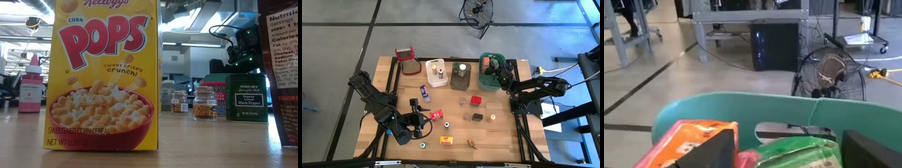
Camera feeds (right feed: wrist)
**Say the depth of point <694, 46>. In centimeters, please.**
It's 363.8 centimeters away.

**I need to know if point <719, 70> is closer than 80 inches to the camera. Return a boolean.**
false

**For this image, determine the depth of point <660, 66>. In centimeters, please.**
Maybe 307.8 centimeters.

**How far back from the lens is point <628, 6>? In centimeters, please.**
Depth: 343.0 centimeters.

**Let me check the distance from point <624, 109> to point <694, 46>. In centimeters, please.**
They're about 159.5 centimeters apart.

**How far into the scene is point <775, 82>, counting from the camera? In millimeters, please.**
Maybe 2500 millimeters.

